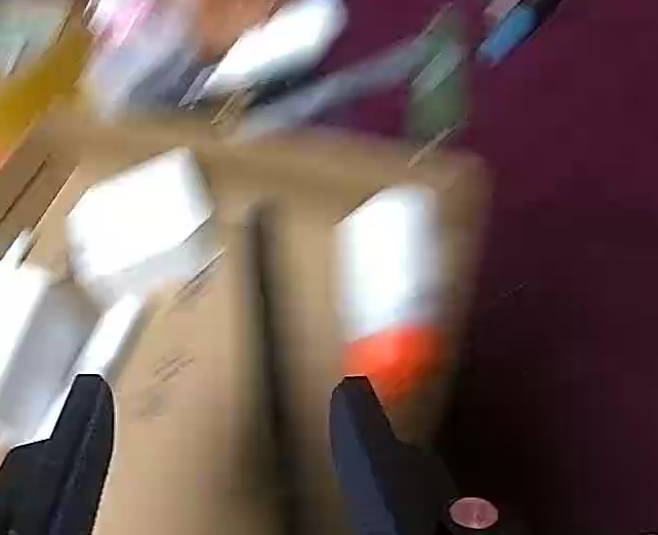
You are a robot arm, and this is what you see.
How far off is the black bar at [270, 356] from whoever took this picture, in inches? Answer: 8.5 in
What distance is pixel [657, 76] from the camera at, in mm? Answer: 273 mm
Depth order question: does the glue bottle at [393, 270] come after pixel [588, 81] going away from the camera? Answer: No
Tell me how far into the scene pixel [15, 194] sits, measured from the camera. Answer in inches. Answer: 10.1 in
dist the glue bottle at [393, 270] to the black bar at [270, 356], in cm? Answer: 5.1 cm
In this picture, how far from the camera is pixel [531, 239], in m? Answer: 0.234 m
